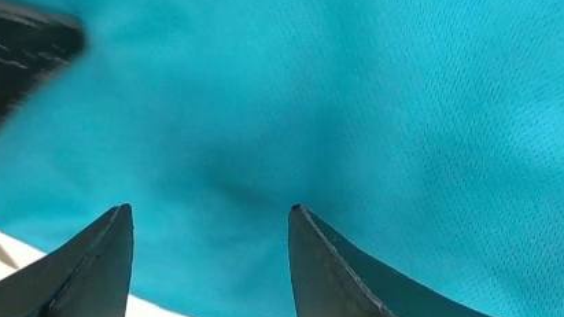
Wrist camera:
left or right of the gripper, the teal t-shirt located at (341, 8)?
Right.
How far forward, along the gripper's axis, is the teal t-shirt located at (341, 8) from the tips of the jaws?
~4.6 centimetres.
